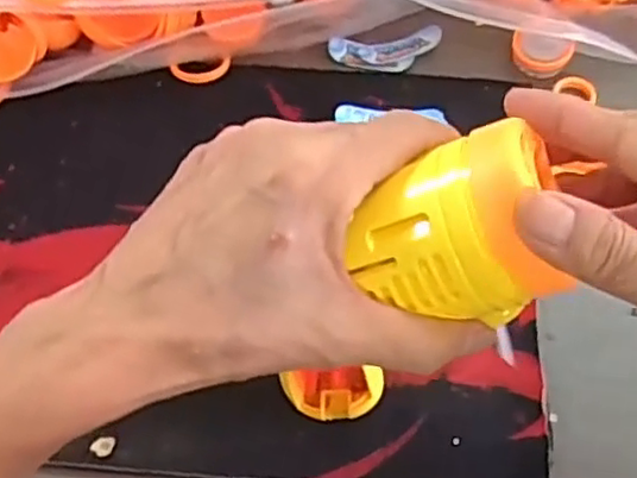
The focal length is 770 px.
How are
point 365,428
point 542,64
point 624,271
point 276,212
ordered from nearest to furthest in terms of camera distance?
1. point 624,271
2. point 276,212
3. point 365,428
4. point 542,64

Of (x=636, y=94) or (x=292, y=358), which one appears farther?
(x=636, y=94)

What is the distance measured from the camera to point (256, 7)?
44.1 cm

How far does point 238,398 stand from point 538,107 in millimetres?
197

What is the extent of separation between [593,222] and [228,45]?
28.7 centimetres

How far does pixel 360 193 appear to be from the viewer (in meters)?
0.238

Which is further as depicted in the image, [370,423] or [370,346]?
[370,423]

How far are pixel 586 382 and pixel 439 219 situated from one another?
0.170 meters

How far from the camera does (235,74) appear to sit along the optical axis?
45.2cm

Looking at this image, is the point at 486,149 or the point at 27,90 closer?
the point at 486,149

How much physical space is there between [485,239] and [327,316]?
0.053m

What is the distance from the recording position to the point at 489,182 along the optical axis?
0.229m

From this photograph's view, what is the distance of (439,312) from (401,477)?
127 millimetres

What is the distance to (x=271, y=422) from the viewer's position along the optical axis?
0.361 metres

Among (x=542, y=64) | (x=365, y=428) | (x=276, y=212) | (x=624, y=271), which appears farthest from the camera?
(x=542, y=64)

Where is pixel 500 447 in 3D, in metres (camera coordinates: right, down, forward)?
(0.083, 0.095, 0.348)

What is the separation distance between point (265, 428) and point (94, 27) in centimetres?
24.1

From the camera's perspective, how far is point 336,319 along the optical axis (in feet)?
0.769

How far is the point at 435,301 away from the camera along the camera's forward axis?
243 millimetres

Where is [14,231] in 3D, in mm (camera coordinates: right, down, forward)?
(-158, -4, 406)

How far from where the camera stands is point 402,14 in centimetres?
45.6

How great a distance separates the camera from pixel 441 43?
457mm

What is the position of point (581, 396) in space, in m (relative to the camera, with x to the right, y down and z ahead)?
(0.123, 0.074, 0.355)
